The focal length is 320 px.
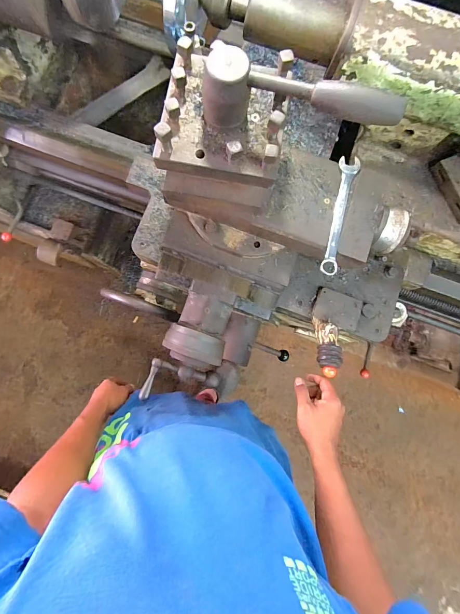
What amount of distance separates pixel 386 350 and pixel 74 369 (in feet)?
4.34

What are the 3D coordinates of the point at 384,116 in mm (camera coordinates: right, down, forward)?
(137, -173, 276)

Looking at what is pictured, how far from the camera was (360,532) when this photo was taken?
0.48m

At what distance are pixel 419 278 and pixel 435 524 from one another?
4.536ft

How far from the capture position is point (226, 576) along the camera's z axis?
0.864 ft

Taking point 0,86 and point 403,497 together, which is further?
point 403,497

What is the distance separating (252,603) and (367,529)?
5.099 feet

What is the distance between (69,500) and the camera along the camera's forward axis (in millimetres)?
381

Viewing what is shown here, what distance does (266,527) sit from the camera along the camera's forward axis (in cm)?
33.6

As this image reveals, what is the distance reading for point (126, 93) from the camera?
2.332 feet

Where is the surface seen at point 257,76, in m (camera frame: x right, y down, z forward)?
(0.025, -0.219, 0.282)

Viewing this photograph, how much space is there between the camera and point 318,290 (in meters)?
0.57

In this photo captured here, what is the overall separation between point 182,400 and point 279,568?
1.383 feet

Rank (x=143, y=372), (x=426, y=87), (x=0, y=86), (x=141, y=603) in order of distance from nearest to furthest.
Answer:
(x=141, y=603) < (x=426, y=87) < (x=0, y=86) < (x=143, y=372)

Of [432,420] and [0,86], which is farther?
[432,420]

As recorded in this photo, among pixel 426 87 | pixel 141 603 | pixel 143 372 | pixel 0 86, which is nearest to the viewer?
pixel 141 603

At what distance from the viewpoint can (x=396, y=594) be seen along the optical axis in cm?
144.2

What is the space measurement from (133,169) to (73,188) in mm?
364

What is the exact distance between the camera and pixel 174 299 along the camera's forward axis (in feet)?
2.27

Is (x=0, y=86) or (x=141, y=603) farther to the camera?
(x=0, y=86)

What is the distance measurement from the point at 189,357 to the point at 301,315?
0.21 meters

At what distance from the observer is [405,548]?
1.46m

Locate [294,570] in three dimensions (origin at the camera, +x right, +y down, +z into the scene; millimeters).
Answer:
(52, 214, 295)
